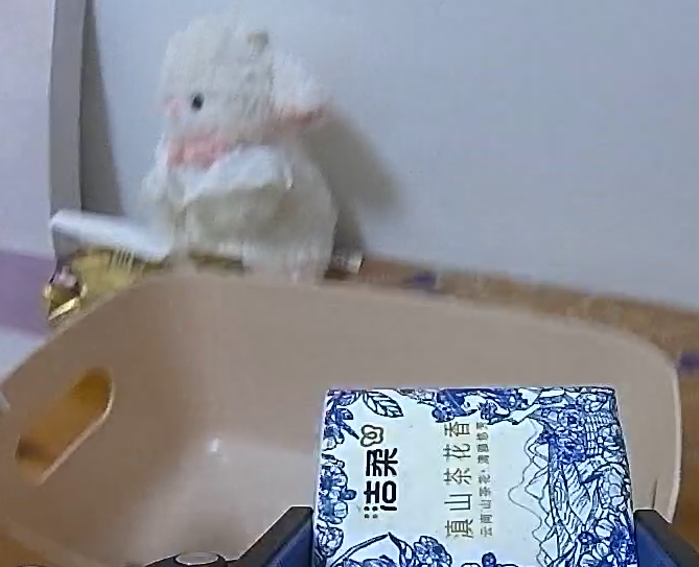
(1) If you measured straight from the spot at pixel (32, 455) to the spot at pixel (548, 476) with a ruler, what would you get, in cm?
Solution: 44.9 centimetres.
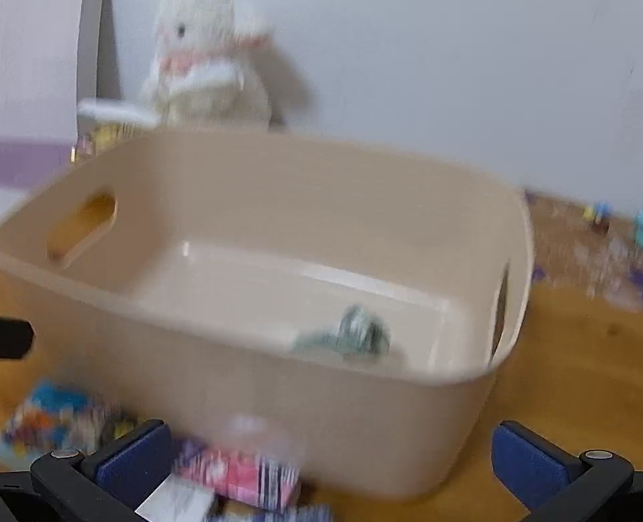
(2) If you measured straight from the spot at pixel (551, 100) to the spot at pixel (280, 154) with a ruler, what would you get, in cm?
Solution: 34.5 centimetres.
